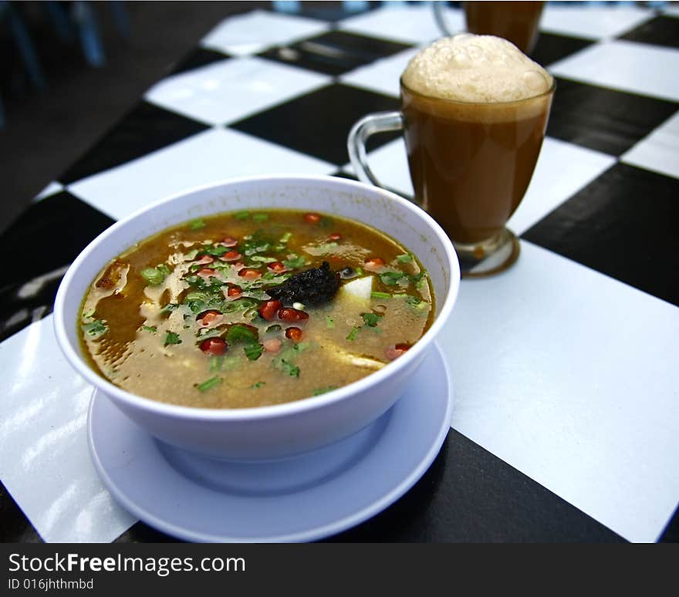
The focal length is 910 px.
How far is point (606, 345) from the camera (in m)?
0.435
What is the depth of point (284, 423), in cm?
31.3
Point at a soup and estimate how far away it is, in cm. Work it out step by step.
Position in the image: (253, 308)
Opposite edges: (80, 329), (432, 292)
Apparent span = sqrt((432 - 80)**2 + (329 - 292)**2) = 354 px
Physical span ~ 15.7 cm
Distance from the camera = focal length * physical span / apparent span = 910 * 15.7 / 354 = 40.4 cm
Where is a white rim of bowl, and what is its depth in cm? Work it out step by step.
Position in the image: (273, 409)
Opposite edges: (60, 347), (458, 282)
Apparent span = sqrt((458 - 60)**2 + (347 - 282)**2) = 403 px
Physical span ~ 14.3 cm
Distance from the camera = focal length * physical span / apparent span = 910 * 14.3 / 403 = 32.3 cm
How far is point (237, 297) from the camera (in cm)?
41.7
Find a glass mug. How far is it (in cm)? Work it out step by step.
Position in the image: (464, 166)
Opposite edges: (401, 79), (518, 252)
Apparent span = sqrt((518 - 401)**2 + (252 - 79)**2) = 209 px
Physical span ~ 11.0 cm
Distance from the camera = focal length * physical span / apparent span = 910 * 11.0 / 209 = 47.9 cm
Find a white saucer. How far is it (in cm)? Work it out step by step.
Position in the image: (282, 484)
Opposite edges: (113, 493), (440, 446)
Apparent span = sqrt((440 - 113)**2 + (493 - 446)**2) = 330 px
Physical span ~ 12.8 cm
Distance from the camera = focal length * physical span / apparent span = 910 * 12.8 / 330 = 35.3 cm
